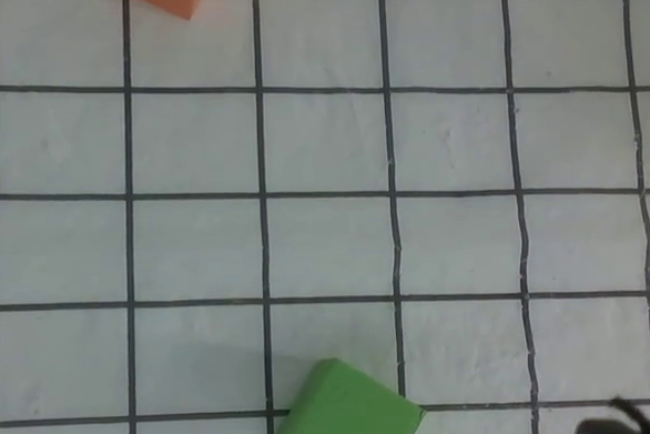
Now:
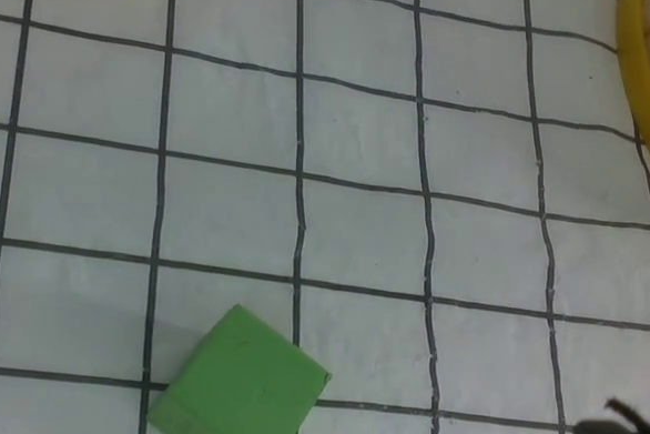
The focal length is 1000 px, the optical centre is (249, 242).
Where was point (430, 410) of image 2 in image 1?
[530, 402]
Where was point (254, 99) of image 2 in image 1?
[344, 124]
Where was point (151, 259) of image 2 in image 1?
[263, 299]
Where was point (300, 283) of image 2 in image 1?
[400, 300]
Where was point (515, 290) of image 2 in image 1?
[613, 273]
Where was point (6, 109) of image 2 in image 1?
[121, 179]
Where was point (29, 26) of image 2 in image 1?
[131, 92]
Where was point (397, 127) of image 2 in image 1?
[488, 125]
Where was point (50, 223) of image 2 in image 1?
[172, 280]
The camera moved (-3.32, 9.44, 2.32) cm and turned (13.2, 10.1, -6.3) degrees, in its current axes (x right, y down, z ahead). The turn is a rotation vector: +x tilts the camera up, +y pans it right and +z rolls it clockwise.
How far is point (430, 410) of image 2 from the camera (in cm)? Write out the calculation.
Same point in image 1: (530, 402)
Lens distortion: small
Corrected for the turn = (530, 402) rotated by (-13.2, -10.1, 6.3) degrees = (327, 664)
Disparity in y = 664 - 410 = 254 px
Pixels from centre = 664 - 242 = 422 px
Depth = (focal length * move down - pixels from centre * move ahead) / disparity = (1000 * 9.44 - 422 * 2.32) / 254 = (9440 - 979.04) / 254 = 8460.96 / 254 = 33.3 cm
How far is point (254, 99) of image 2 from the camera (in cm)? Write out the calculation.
Same point in image 1: (344, 124)
Lens distortion: small
Corrected for the turn = (344, 124) rotated by (-13.2, -10.1, 6.3) degrees = (166, 357)
Disparity in y = 357 - 99 = 258 px
Pixels from centre = 357 - 242 = 115 px
Depth = (focal length * move down - pixels from centre * move ahead) / disparity = (1000 * 9.44 - 115 * 2.32) / 258 = (9440 - 266.8) / 258 = 9173.2 / 258 = 35.6 cm
